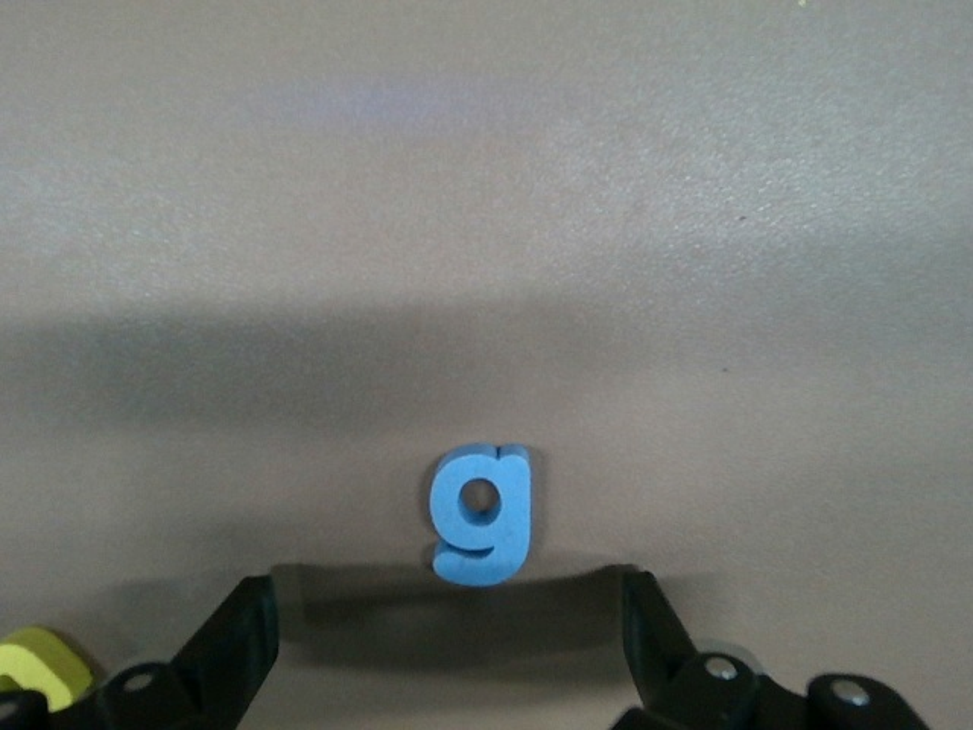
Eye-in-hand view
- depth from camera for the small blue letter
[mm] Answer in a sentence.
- The estimated depth of the small blue letter from the camera is 142 mm.
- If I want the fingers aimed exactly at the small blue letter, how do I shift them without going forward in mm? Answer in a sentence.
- Relative to where the gripper currently aims, the small blue letter lies 9 mm right and 18 mm up.
